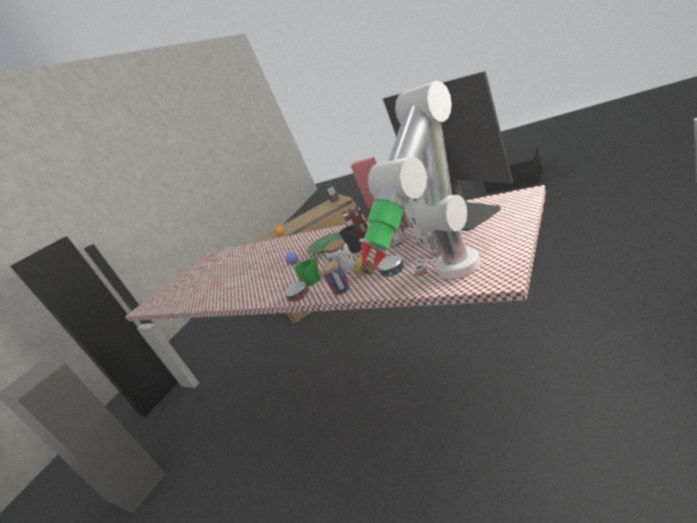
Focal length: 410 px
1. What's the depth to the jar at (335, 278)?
Approx. 1.32 m.
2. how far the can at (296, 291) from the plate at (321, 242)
Approx. 0.45 m.
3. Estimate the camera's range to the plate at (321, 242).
Approx. 1.84 m.
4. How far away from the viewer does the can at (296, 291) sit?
Approx. 1.43 m.
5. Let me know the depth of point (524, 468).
Approx. 1.53 m.
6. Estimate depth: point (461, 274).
Approx. 1.14 m.
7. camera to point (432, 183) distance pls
Approx. 1.08 m.
